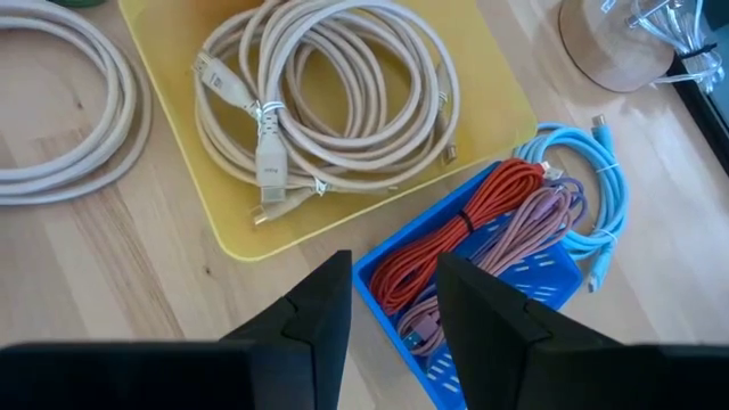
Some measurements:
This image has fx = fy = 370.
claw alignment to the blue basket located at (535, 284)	Right 130 mm; down 111 mm
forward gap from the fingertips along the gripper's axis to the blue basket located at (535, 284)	164 mm
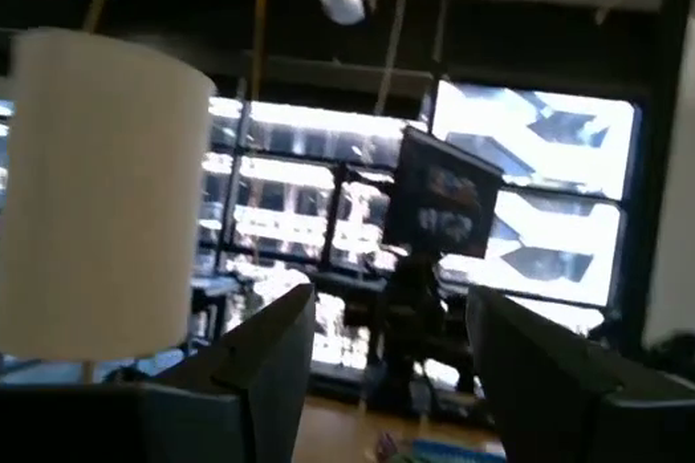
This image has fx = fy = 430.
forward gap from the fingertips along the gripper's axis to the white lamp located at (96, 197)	219 mm
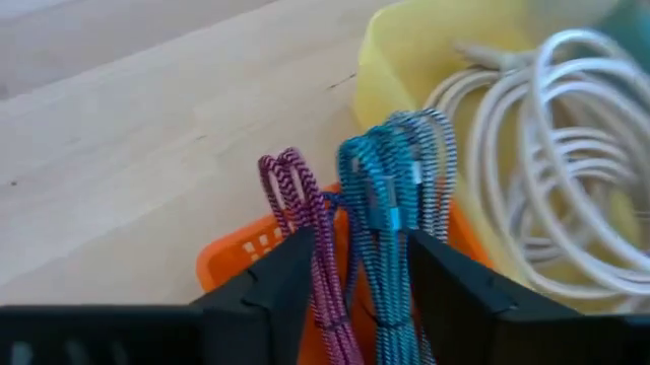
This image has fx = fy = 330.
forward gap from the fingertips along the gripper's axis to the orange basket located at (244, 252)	25 mm
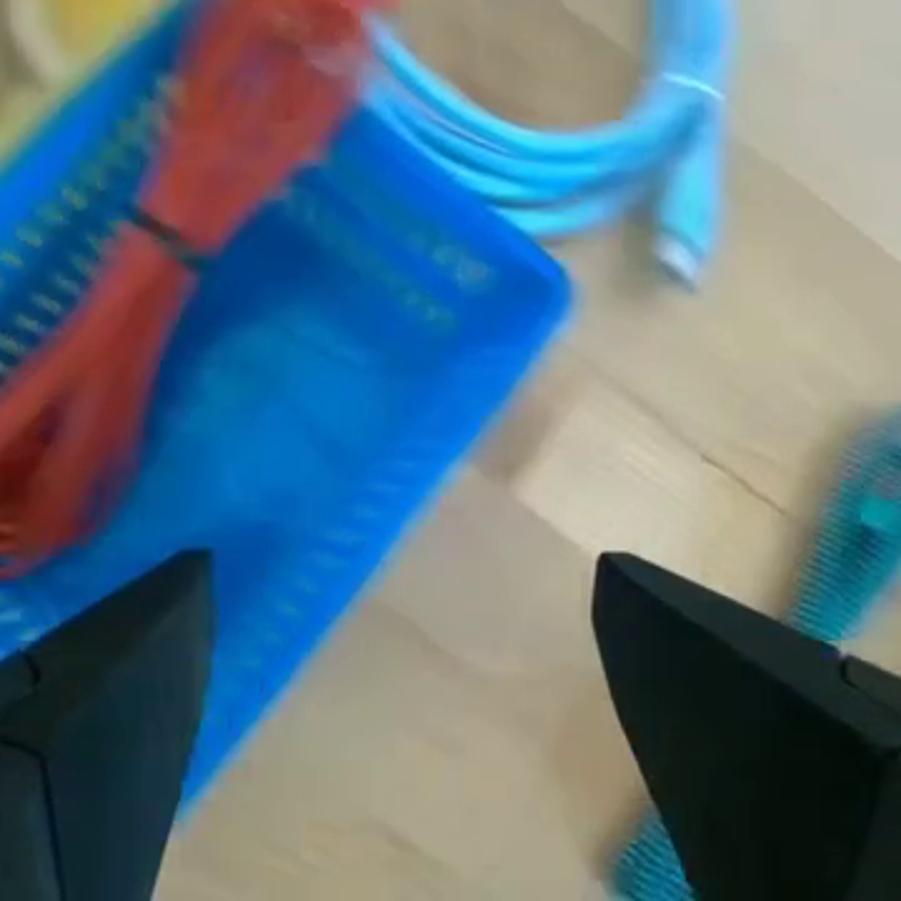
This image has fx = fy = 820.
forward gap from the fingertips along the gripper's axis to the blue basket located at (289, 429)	122 mm
